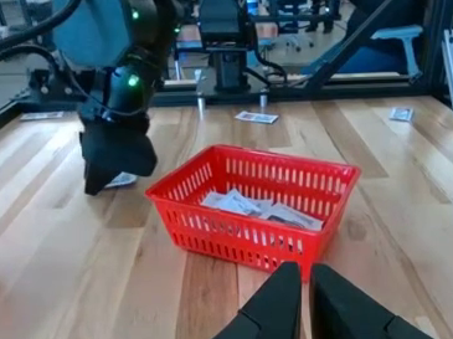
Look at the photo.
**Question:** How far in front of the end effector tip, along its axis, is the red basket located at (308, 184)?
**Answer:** 26.7 cm

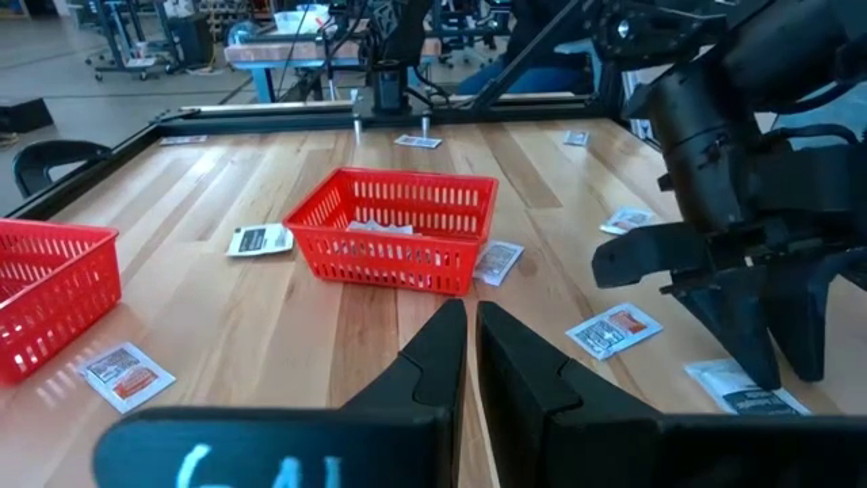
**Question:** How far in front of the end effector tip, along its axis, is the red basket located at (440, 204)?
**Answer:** 29.9 cm

